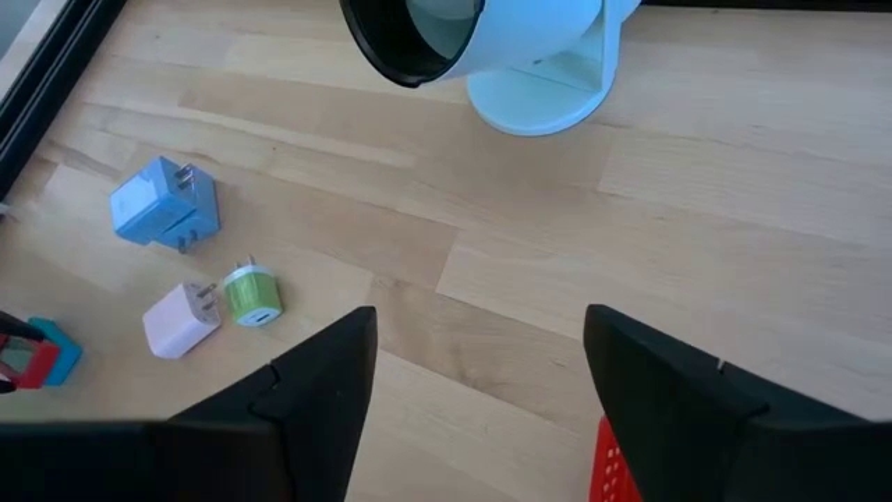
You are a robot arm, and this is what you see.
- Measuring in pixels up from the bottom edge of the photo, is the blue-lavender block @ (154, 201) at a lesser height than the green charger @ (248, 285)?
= no
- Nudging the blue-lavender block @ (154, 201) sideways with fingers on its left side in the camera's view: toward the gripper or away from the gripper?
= toward the gripper
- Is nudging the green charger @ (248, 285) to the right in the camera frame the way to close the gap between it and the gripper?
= yes
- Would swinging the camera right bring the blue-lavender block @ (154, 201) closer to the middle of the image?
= no
